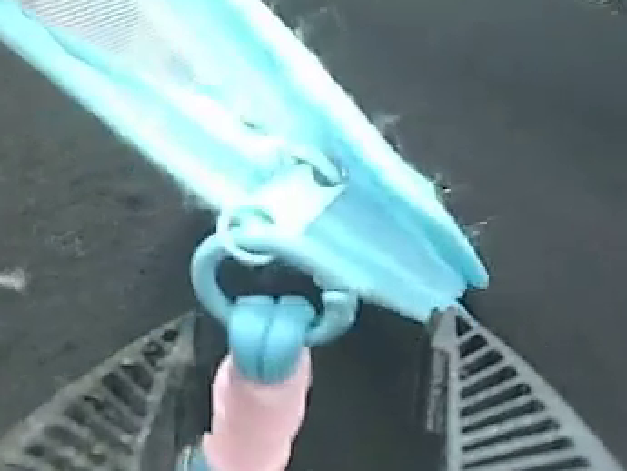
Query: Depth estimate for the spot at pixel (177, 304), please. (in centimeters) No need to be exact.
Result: The spot at pixel (177, 304) sits about 29 cm away.
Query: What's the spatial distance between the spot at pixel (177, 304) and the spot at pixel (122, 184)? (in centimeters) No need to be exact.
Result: That's roughly 6 cm.
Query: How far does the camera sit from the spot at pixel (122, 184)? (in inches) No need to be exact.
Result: Approximately 13 in.
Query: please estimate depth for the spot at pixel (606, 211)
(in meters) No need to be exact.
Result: 0.36 m from the camera.
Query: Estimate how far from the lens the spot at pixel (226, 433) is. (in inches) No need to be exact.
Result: Its depth is about 6 in.
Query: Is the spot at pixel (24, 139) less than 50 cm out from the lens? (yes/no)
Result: yes
